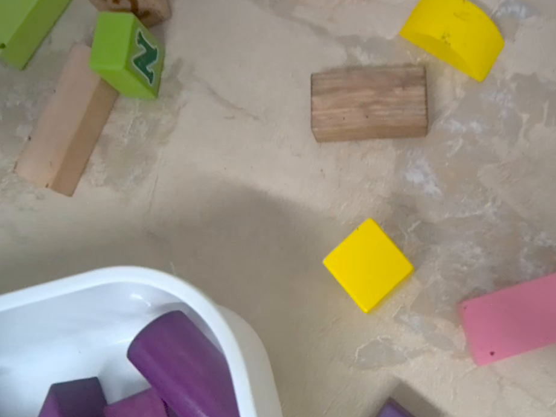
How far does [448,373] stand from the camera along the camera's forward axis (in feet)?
0.598

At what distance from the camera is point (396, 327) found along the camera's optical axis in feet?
0.642

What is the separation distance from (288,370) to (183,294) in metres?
0.077

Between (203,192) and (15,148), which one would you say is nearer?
(203,192)

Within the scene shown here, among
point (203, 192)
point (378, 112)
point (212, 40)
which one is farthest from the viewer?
point (212, 40)

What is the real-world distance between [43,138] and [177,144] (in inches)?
2.69

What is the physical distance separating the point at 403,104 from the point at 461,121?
3.5 cm

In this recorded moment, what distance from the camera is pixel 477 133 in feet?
0.681

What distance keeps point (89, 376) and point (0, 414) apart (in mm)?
52

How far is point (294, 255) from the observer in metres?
0.221

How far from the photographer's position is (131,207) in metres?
0.256

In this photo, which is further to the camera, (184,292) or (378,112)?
(378,112)

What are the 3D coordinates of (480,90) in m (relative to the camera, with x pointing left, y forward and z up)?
(-0.111, 0.213, 0.061)

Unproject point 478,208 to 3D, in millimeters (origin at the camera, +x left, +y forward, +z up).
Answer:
(-104, 198, 1)

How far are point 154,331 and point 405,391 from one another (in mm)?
122

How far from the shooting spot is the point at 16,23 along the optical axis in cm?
29.0

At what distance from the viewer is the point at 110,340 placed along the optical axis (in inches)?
9.39

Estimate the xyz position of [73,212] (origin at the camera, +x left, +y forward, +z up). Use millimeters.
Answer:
(110, 266, -5)

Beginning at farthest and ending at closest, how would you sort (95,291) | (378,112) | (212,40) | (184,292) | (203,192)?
(212,40) → (203,192) → (378,112) → (95,291) → (184,292)

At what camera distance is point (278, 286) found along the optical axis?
0.220 m

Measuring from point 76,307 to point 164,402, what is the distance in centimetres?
5.4

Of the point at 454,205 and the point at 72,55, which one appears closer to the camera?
the point at 454,205

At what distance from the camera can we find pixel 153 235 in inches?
9.77
